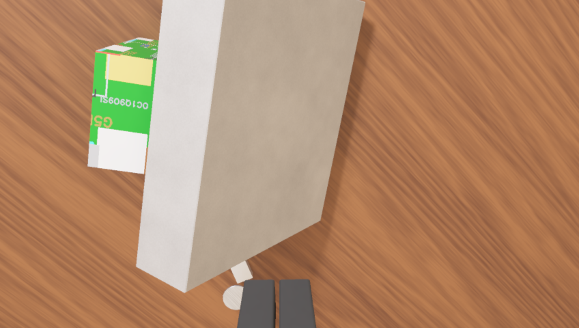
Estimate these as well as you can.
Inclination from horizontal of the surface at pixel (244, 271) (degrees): 0
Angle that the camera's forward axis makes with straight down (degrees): 18
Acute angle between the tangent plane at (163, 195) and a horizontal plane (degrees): 36
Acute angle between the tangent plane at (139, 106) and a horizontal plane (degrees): 0
